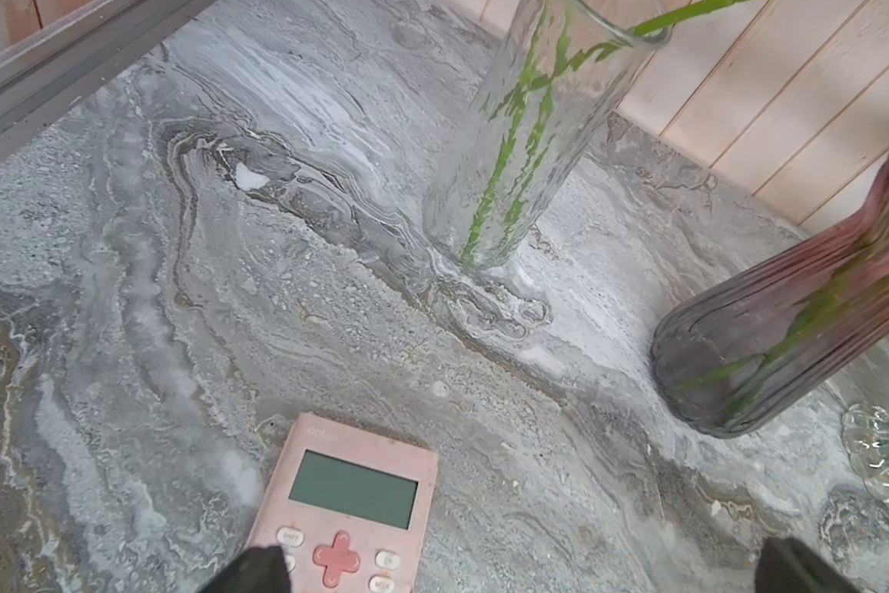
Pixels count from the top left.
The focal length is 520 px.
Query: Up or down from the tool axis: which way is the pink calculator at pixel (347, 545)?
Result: down
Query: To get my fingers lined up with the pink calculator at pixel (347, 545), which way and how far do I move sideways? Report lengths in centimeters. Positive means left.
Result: 8.2
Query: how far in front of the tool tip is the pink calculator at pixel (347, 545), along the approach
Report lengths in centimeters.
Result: 9.9
